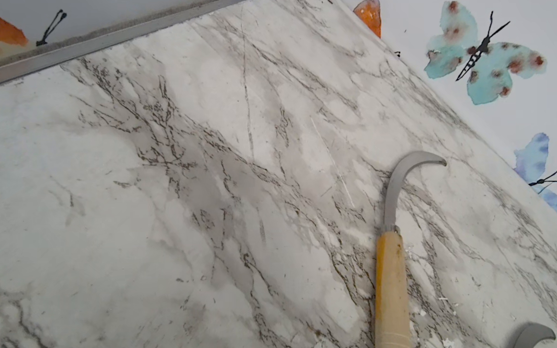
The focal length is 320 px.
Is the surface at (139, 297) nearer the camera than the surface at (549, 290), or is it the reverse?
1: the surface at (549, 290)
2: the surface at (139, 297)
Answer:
2
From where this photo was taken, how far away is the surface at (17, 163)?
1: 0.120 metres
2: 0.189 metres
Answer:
2
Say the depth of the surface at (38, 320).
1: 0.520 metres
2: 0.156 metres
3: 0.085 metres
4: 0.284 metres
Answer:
2
